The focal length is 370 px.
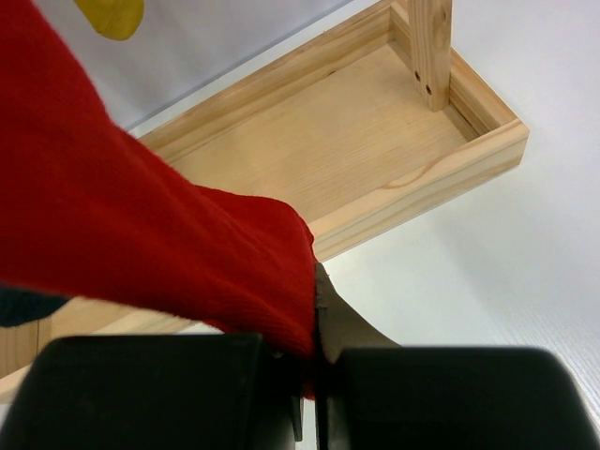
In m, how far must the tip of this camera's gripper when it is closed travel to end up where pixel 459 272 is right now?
0.213

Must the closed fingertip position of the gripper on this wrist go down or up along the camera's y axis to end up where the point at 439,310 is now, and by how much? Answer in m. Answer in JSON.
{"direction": "down", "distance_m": 0.053}

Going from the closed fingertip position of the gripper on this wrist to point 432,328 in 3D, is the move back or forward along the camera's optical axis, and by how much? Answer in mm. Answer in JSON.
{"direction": "forward", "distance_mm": 153}

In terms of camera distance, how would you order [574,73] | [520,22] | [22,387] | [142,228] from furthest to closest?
[520,22], [574,73], [142,228], [22,387]

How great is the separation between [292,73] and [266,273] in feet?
1.326

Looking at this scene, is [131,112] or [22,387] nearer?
[22,387]

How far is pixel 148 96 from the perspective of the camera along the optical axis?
551 millimetres

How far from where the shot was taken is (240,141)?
460 millimetres

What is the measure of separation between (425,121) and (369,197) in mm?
132

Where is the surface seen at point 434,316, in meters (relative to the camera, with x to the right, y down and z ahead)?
(0.109, 0.076, 0.306)

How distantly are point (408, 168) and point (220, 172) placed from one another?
223mm

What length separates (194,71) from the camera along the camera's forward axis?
54.7 centimetres

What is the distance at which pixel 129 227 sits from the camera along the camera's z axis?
0.056 m

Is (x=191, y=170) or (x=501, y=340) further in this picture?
(x=191, y=170)

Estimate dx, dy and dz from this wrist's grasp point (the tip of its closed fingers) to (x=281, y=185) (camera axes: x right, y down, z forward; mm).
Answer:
(-27, -64, 262)

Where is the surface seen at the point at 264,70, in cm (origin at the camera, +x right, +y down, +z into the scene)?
(-4.7, -18.2, 42.9)

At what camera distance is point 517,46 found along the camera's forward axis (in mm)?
392

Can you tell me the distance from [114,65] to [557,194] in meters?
0.550

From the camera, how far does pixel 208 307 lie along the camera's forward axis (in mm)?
65

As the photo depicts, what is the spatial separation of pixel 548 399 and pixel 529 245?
32.2 centimetres

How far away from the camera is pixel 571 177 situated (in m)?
0.317

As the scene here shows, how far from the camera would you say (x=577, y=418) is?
30 mm

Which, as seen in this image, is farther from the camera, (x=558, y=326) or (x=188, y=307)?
(x=558, y=326)

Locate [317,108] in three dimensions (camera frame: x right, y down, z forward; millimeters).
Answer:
(15, -141, 441)

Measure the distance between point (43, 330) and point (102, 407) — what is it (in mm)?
510

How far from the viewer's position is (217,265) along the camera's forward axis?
0.231 ft

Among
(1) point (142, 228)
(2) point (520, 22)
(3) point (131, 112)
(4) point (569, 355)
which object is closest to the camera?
(1) point (142, 228)
